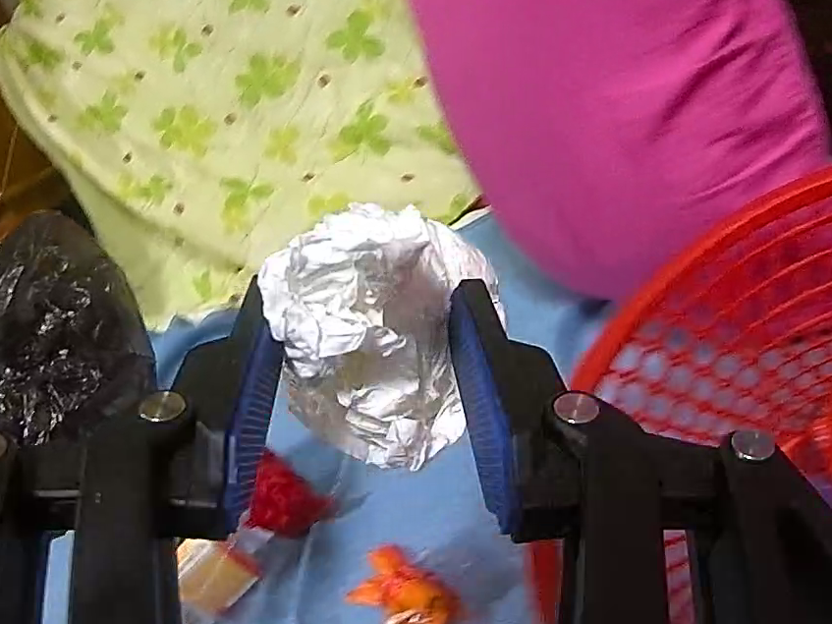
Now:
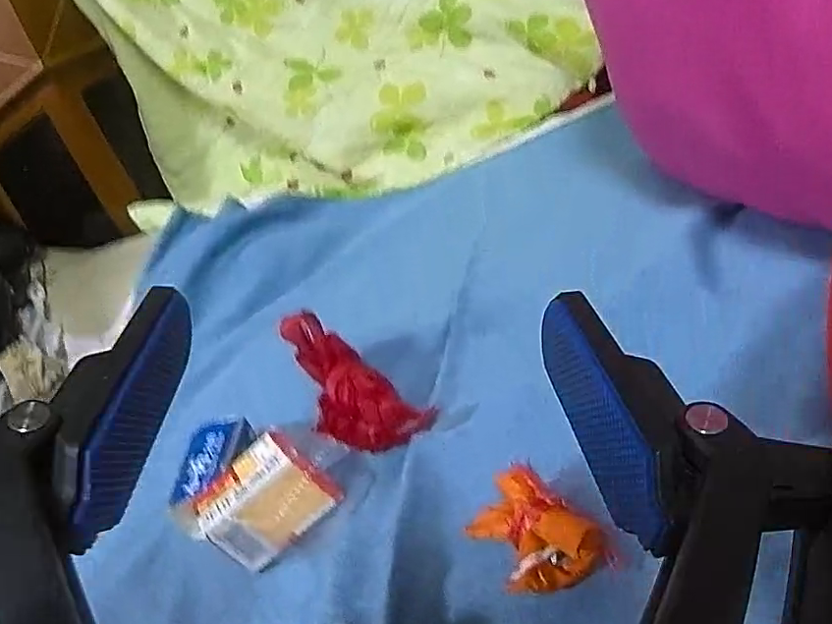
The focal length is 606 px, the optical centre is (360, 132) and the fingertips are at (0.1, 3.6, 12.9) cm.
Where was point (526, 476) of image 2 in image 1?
[392, 553]
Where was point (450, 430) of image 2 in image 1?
[344, 517]
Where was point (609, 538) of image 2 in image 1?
[461, 602]
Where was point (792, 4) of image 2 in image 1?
[583, 143]
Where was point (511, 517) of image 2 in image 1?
[380, 586]
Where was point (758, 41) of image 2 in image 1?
[568, 173]
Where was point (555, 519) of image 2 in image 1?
[413, 587]
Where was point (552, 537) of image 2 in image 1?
[410, 601]
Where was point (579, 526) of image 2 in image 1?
[431, 593]
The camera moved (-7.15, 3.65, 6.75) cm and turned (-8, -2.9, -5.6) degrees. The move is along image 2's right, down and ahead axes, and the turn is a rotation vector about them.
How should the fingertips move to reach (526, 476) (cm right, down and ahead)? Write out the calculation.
Same point in image 1: (392, 553)
Lens distortion: too large to triangulate
Estimated depth: about 25.9 cm
Right of the camera: about 8.2 cm
Down from the camera: about 17.1 cm
Offset = (right, down, depth) - fingertips = (8.2, 17.1, 25.9) - (0.1, 3.6, 12.9) = (8.1, 13.5, 13.0) cm
Between the fingers? no
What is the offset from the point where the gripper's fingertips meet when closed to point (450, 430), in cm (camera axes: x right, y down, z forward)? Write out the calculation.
Same point in image 1: (344, 517)
Lens distortion: too large to triangulate
Estimated depth: about 34.2 cm
Right of the camera: about 5.6 cm
Down from the camera: about 18.6 cm
Offset = (right, down, depth) - fingertips = (5.6, 18.6, 34.2) - (0.1, 3.6, 12.9) = (5.5, 15.0, 21.3) cm
Between the fingers? no
